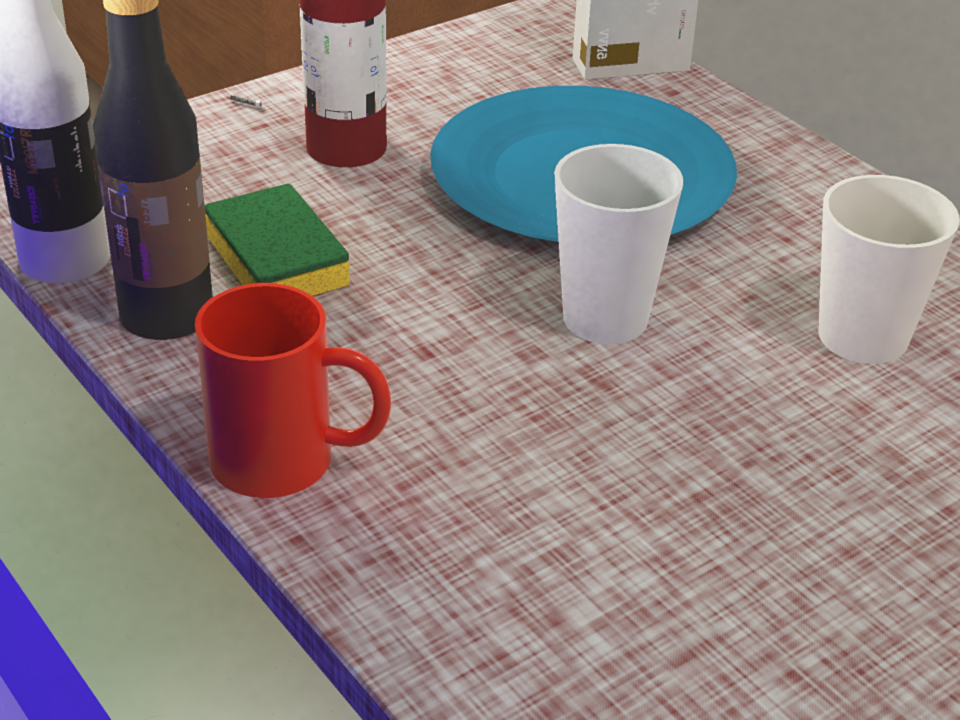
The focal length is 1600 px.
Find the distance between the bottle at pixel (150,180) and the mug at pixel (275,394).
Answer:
6.7 inches
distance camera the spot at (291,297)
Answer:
34.9 inches
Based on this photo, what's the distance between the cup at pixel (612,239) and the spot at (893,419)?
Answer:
7.9 inches
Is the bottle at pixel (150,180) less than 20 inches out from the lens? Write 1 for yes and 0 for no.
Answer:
0
